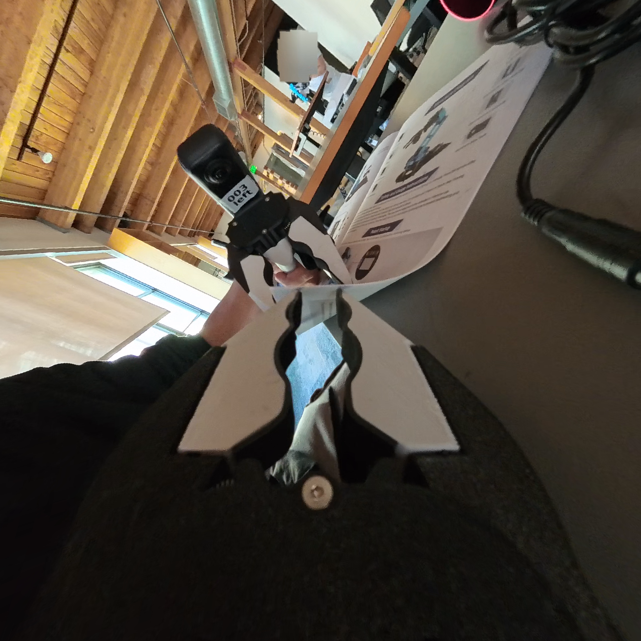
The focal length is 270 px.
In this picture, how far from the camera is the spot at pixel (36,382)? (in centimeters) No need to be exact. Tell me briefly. In camera coordinates, the spot at pixel (36,382) has a depth of 31 centimeters.
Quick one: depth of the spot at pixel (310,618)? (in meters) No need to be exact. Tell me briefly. From the viewpoint of this photo, the spot at pixel (310,618) is 0.04 meters away.
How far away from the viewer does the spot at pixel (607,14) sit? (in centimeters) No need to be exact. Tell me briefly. The spot at pixel (607,14) lies at roughly 12 centimeters from the camera.
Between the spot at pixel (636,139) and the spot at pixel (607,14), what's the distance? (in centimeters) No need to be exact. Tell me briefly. From the spot at pixel (636,139) to the spot at pixel (607,14) it is 9 centimeters.
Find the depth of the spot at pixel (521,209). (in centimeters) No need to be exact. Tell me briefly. The camera is separated from the spot at pixel (521,209) by 11 centimeters.
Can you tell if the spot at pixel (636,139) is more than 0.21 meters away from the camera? No.
